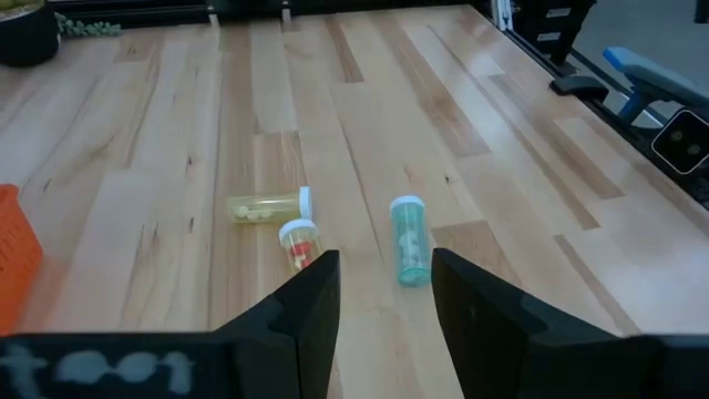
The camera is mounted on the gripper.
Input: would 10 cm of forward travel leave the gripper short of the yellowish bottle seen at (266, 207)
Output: yes
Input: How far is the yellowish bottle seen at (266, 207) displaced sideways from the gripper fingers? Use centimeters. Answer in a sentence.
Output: The left-right offset of the yellowish bottle seen at (266, 207) with respect to the end effector is 8.1 cm to the left.
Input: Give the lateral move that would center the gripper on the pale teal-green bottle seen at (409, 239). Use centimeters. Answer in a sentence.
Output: The side offset from the fingertips to the pale teal-green bottle seen at (409, 239) works out to 2.6 cm to the right.
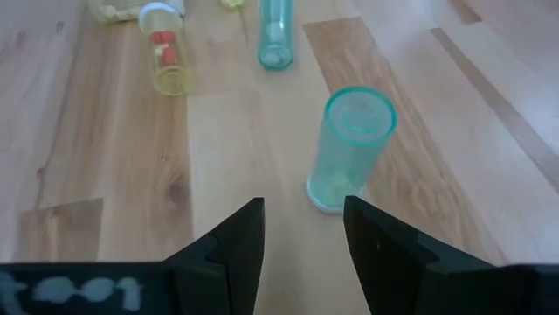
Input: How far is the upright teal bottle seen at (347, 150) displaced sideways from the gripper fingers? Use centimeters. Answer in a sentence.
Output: The left-right offset of the upright teal bottle seen at (347, 150) with respect to the end effector is 1.2 cm to the right.
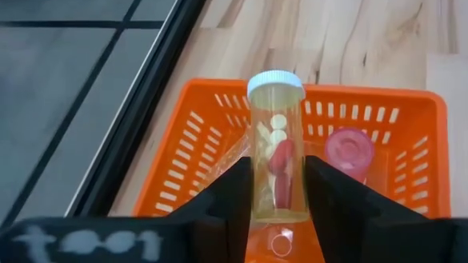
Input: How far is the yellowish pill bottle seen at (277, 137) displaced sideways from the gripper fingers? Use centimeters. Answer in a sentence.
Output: The left-right offset of the yellowish pill bottle seen at (277, 137) with respect to the end effector is 0.3 cm to the left.
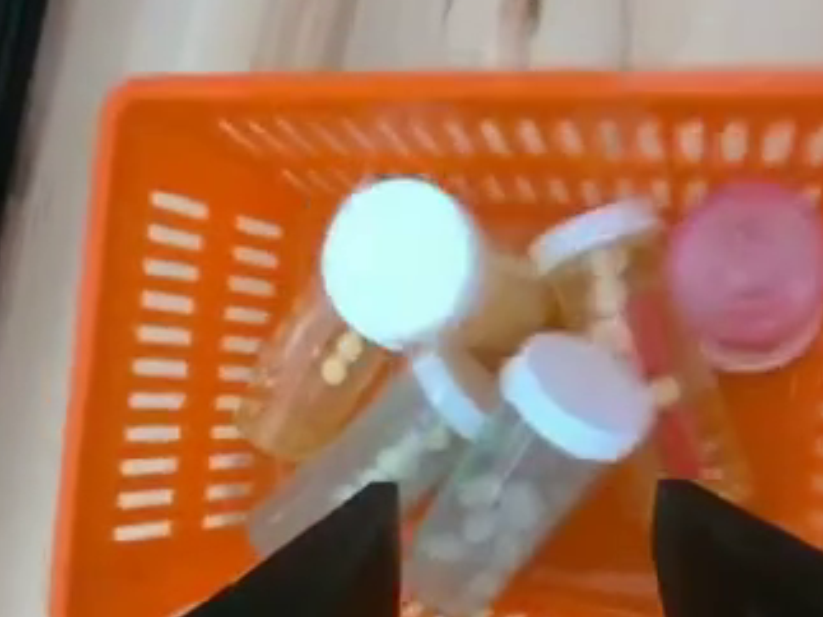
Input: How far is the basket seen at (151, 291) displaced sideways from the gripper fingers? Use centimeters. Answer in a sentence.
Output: The left-right offset of the basket seen at (151, 291) with respect to the end effector is 7.2 cm to the left.
